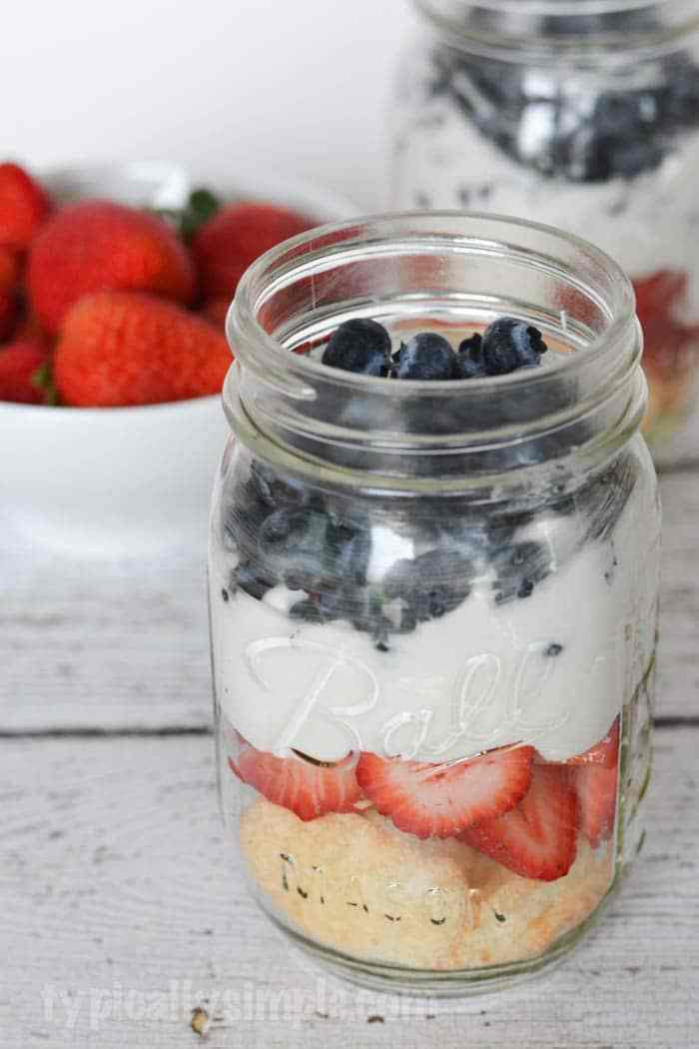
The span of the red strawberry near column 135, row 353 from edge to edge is 2.7 centimetres.
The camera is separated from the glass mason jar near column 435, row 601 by 37.7 centimetres.
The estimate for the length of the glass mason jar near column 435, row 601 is 14.0 centimetres.
